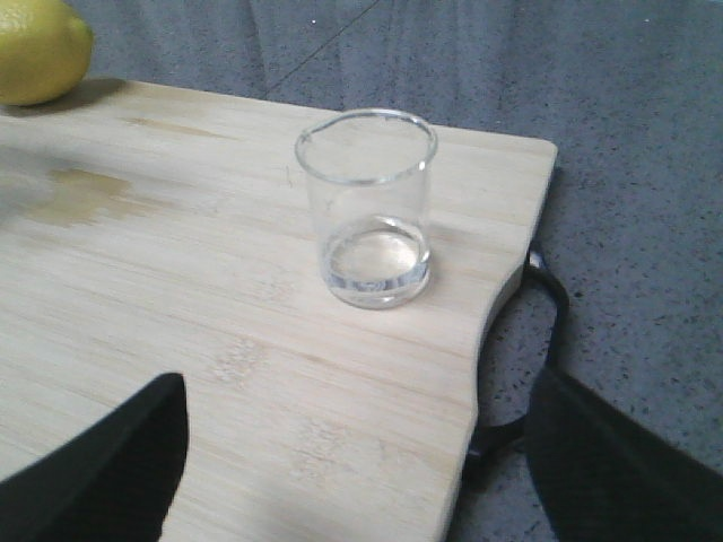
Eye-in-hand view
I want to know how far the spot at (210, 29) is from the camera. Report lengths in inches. about 20.2 inches
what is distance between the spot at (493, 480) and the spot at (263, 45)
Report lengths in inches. about 16.3 inches
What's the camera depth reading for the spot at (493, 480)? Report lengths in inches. about 6.9 inches
